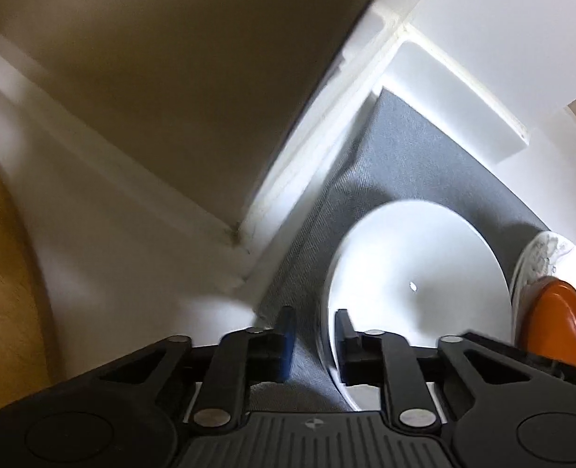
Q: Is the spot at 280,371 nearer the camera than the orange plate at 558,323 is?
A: Yep.
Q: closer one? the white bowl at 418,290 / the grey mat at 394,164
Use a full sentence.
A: Checking the white bowl at 418,290 against the grey mat at 394,164, the one with less depth is the white bowl.
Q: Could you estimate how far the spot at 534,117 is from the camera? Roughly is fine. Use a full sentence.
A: The range from the camera to the spot at 534,117 is 23 cm.
